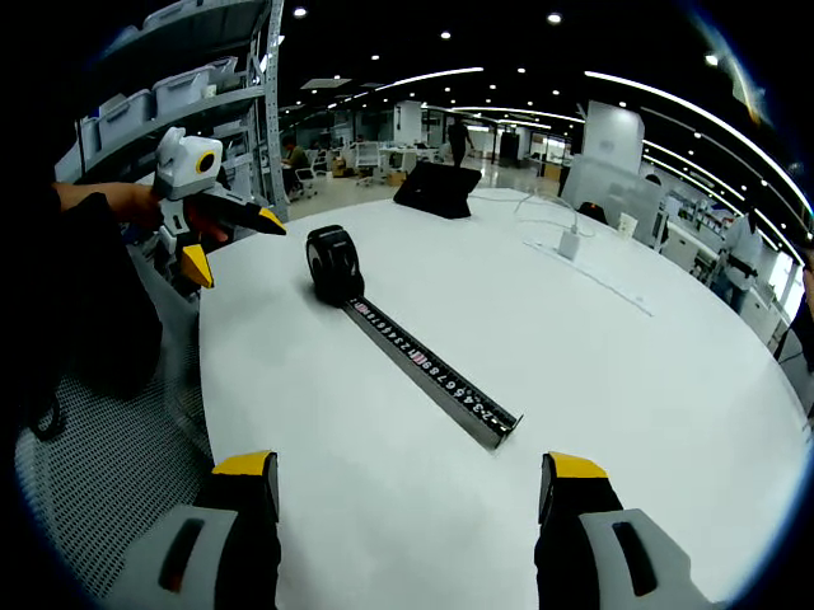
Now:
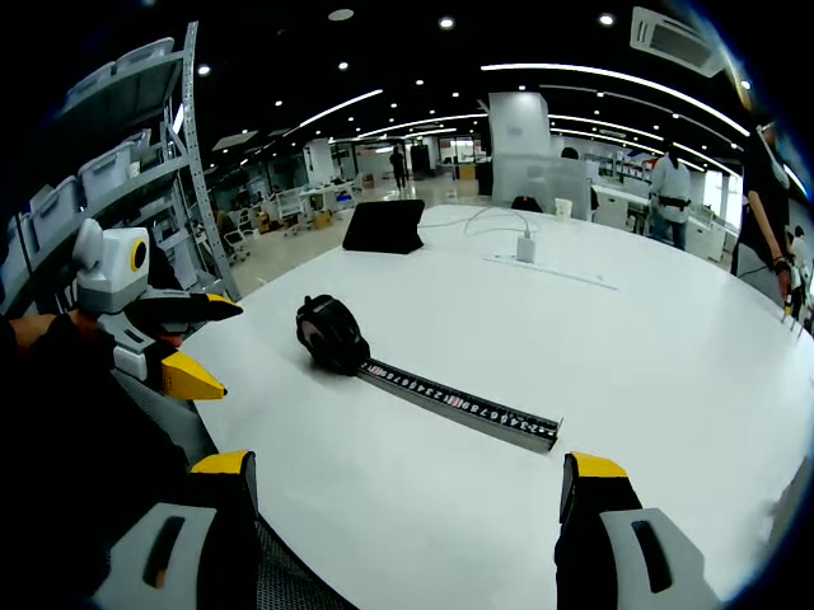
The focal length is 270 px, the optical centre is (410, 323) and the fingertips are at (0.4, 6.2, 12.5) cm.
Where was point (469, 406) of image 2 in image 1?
[430, 366]
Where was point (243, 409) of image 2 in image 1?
[234, 312]
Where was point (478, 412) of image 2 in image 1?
[436, 376]
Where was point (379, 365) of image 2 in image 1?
[366, 304]
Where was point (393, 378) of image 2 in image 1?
[373, 318]
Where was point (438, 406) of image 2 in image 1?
[401, 357]
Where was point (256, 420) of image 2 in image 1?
[241, 323]
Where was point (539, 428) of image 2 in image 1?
[493, 417]
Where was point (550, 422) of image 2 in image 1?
[508, 416]
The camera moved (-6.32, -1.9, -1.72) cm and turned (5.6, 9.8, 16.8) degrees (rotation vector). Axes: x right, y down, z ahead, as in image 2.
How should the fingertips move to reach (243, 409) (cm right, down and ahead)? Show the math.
In image 1: (234, 312)
Lens distortion: large, but it has little effect on this depth
Corrected for the turn = (234, 312) rotated by (-5.6, -9.8, -16.8) degrees = (167, 405)
Disparity in x = 167 − 243 = -76 px
Pixels from centre = 167 − 410 = -243 px
Depth = (focal length × move right − pixels from centre × move ahead) ÷ disparity = (270 × (-6.32) − (-243) × (-1.72)) ÷ (-76) = (-1706.4 − 417.96) ÷ (-76) = -2124.36 ÷ (-76) = 28.0 cm
Right of the camera ≈ -21.1 cm
Down from the camera ≈ 10.9 cm
Offset = (right, down, depth) − fingertips = (-21.1, 10.9, 28.0) − (0.4, 6.2, 12.5) = (-21.5, 4.7, 15.5) cm
Between the fingers? no
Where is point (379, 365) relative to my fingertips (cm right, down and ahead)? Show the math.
In image 1: (366, 304)
Lens distortion: small
Corrected for the turn = (366, 304) rotated by (-5.6, -9.8, -16.8) degrees = (317, 351)
Disparity in x = 317 − 379 = -62 px
Pixels from centre = 317 − 410 = -93 px
Depth = (focal length × move right − pixels from centre × move ahead) ÷ disparity = (270 × (-6.32) − (-93) × (-1.72)) ÷ (-62) = (-1706.4 − 159.96) ÷ (-62) = -1866.36 ÷ (-62) = 30.1 cm
Right of the camera = (x − centre x) × depth ÷ focal length = (379 − 410) × 30.1 ÷ 270 = -3.5 cm
Down from the camera = (y − centre y) × depth ÷ focal length = (365 − 323) × 30.1 ÷ 270 = 4.7 cm
Offset = (right, down, depth) − fingertips = (-3.5, 4.7, 30.1) − (0.4, 6.2, 12.5) = (-3.9, -1.5, 17.6) cm
Between the fingers? no
